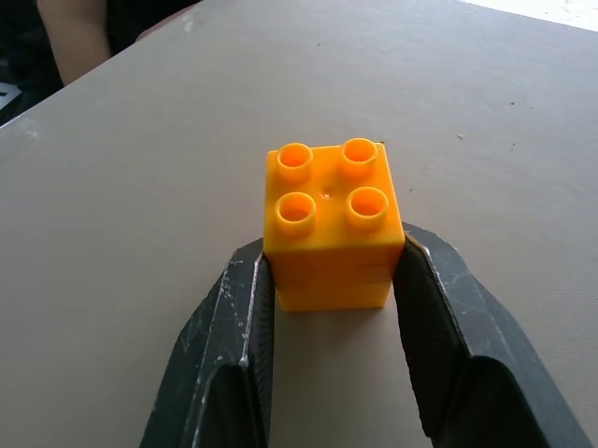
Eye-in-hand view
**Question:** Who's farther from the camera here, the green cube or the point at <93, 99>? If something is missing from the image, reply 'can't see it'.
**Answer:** can't see it

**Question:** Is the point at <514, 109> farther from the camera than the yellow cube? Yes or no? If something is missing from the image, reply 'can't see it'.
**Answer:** Yes.

